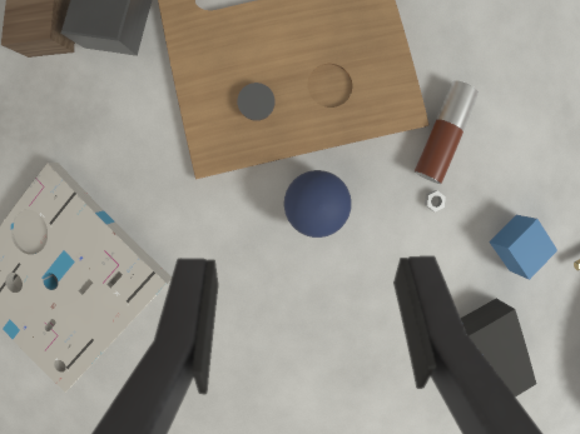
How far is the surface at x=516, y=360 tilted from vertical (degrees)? 90 degrees
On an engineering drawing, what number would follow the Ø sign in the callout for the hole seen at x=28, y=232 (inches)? 1.3 in
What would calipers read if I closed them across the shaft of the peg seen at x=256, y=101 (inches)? 1.0 in
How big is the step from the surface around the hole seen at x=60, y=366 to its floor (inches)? 0.3 in
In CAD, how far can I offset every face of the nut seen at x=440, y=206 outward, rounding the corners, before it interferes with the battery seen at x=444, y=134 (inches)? 0.2 in
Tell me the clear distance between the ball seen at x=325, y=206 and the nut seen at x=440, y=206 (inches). 2.3 in
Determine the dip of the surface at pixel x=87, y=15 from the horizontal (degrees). 0 degrees
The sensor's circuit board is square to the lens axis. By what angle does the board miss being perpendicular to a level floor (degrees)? 84 degrees
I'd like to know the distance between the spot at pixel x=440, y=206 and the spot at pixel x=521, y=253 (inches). 2.6 in
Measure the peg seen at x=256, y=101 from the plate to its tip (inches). 0.3 in
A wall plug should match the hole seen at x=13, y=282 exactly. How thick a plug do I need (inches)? 0.6 in
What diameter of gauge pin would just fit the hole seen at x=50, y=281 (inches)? 0.5 in
